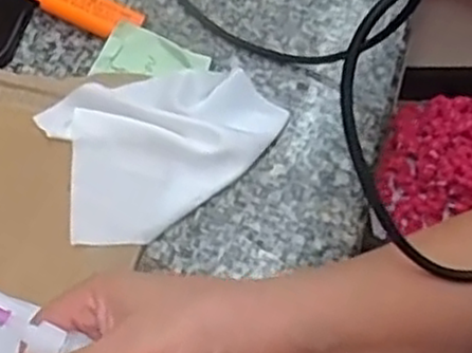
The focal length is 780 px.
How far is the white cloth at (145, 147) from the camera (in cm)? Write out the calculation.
Edge pixels: (33, 119), (287, 119)
Real size ≈ 14.4 cm
Size in the image = 287 − 33 = 254 px
Depth = focal length × real size ÷ size in the image = 780 × 14.4 ÷ 254 = 44.2 cm
